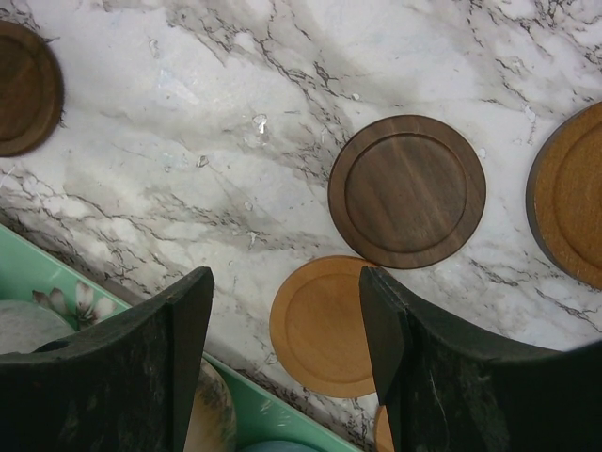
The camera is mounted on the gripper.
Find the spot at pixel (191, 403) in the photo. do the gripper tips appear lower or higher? The gripper tips are higher in the photo.
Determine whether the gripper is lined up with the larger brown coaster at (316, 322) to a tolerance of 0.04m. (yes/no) no
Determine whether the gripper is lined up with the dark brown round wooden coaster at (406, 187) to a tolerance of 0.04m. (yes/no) no
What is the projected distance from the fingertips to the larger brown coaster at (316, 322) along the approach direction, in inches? It's 0.8in.
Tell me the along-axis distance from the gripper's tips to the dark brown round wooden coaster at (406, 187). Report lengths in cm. I'd say 7.3cm.
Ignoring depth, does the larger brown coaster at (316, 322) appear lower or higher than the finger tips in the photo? The larger brown coaster at (316, 322) is lower in the photo.
